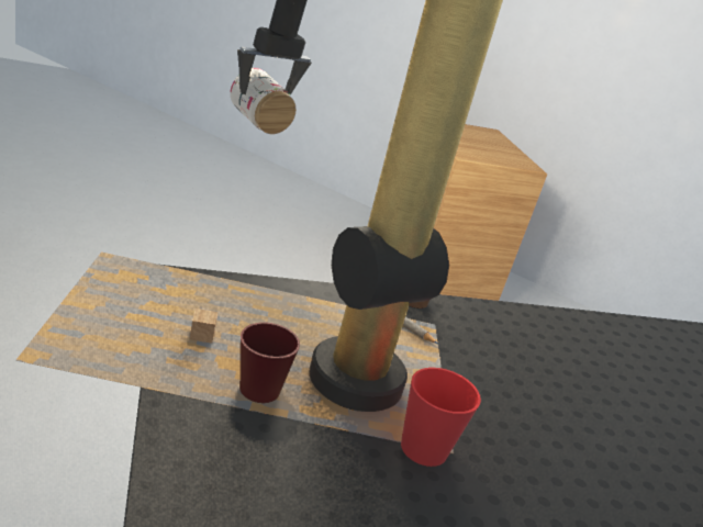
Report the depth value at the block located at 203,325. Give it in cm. 101.4
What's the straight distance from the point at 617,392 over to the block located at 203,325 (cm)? 68.8
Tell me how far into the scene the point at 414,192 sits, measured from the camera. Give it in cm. 85.0
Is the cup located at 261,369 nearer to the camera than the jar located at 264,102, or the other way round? cup
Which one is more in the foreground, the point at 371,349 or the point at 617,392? point at 371,349
